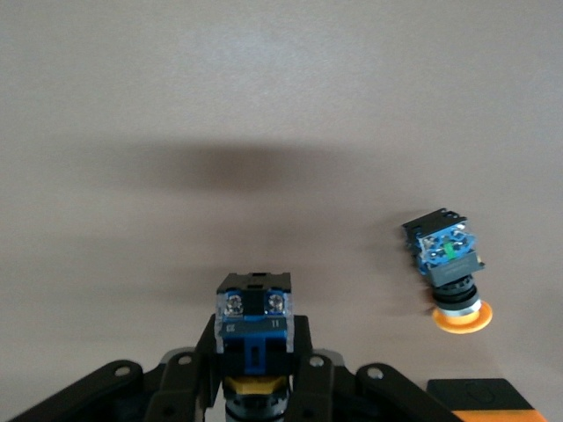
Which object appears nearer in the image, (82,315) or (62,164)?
(62,164)

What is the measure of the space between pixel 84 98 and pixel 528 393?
1.350ft

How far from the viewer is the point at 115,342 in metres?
0.25

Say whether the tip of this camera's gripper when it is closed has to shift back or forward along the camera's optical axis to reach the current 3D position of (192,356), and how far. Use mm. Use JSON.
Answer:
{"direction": "back", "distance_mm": 44}

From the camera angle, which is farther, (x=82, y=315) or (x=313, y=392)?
(x=82, y=315)

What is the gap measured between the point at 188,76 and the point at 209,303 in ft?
0.51

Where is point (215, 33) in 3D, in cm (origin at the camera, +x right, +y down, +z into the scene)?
(-4.0, -10.4, 19.6)

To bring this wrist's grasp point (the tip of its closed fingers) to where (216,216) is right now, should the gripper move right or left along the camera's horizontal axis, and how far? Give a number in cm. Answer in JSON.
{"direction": "left", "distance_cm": 3.4}

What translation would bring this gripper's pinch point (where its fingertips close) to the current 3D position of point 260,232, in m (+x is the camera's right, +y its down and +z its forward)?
(-0.005, -0.046, 0.070)

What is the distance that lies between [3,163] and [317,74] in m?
0.20

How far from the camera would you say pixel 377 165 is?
225mm

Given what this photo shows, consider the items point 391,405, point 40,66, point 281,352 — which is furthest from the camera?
point 40,66

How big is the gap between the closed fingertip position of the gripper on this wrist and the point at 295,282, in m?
0.09

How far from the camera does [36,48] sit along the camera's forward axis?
0.632ft

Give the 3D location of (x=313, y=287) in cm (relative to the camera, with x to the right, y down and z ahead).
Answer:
(2.2, 5.5, 24.9)

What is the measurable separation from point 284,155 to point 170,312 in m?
0.14

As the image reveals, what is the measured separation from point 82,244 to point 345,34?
216 mm

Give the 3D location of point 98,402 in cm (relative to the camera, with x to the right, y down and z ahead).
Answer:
(-5.3, 5.5, 9.7)

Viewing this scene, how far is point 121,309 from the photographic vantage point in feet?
0.80

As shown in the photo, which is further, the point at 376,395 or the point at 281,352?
the point at 281,352

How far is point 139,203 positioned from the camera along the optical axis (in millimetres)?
223

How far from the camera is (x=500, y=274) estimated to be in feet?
0.84

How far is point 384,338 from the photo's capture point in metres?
0.27

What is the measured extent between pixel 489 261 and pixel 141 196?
0.829ft

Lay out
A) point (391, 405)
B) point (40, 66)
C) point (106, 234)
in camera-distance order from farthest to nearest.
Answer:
point (106, 234), point (40, 66), point (391, 405)

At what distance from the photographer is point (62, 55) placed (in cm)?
19.5

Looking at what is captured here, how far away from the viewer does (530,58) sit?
211mm
